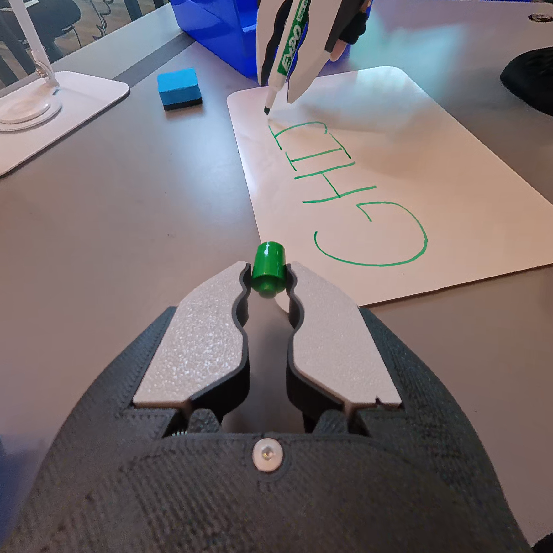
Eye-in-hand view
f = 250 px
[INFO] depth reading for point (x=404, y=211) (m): 0.212
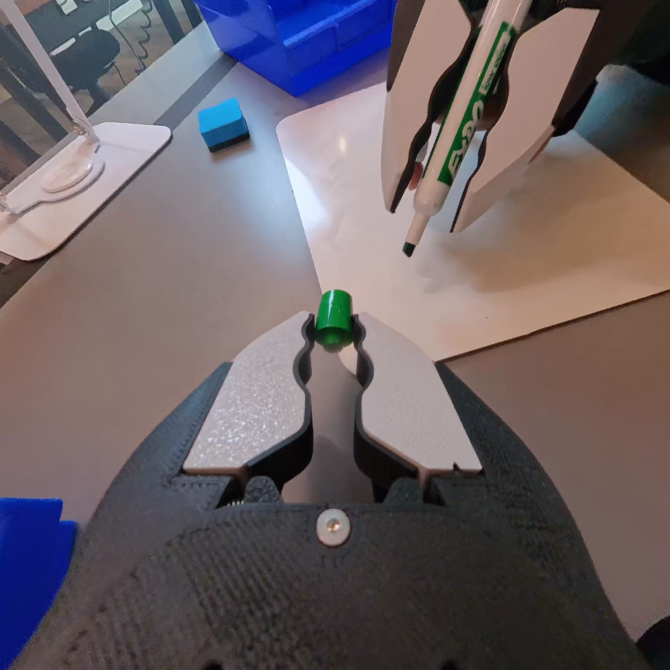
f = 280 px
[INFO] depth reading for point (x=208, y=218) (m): 0.265
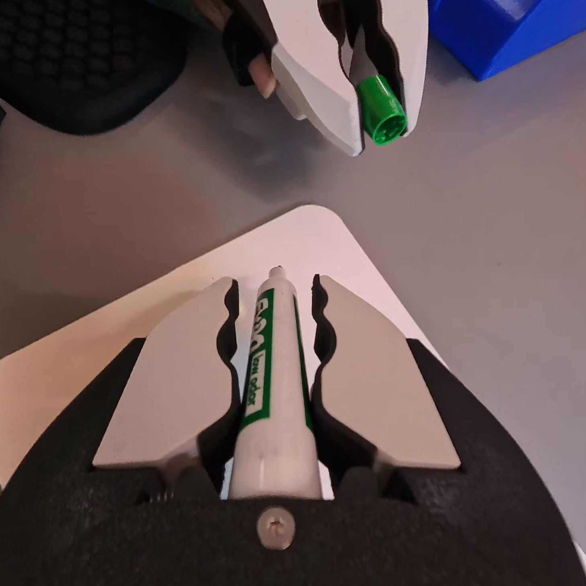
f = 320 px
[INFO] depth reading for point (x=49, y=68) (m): 0.211
